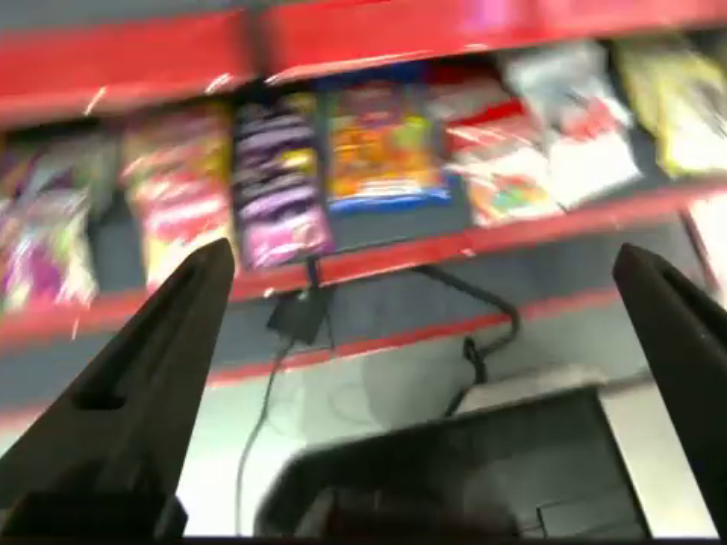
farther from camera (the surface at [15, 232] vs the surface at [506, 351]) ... surface at [506, 351]
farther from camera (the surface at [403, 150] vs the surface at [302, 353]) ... surface at [302, 353]
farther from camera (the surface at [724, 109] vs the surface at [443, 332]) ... surface at [443, 332]
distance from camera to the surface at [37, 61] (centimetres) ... 27.7
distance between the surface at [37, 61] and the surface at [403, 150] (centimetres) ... 46.0
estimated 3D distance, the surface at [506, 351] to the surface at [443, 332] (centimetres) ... 17.3
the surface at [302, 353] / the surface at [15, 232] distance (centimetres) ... 53.5
